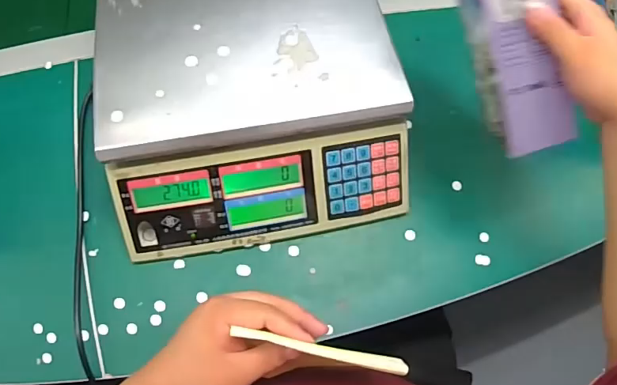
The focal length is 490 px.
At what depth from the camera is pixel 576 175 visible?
0.52 m

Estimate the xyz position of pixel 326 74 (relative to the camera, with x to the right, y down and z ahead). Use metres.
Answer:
(0.015, -0.102, 0.414)

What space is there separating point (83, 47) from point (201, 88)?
208mm

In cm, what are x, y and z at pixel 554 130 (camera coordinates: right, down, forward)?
(20.5, -4.6, 36.7)

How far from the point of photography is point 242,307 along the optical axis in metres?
0.37

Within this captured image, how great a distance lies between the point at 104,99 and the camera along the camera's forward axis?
0.39m

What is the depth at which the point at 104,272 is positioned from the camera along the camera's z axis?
1.431ft

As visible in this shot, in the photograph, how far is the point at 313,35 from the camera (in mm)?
425

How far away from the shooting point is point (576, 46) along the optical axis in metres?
0.32

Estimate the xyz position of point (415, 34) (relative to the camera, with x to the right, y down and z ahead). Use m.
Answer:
(0.129, -0.190, 0.559)

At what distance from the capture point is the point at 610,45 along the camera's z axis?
31.1cm

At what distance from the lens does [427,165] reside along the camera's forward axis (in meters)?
0.51

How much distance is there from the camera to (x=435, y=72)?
54.5 centimetres
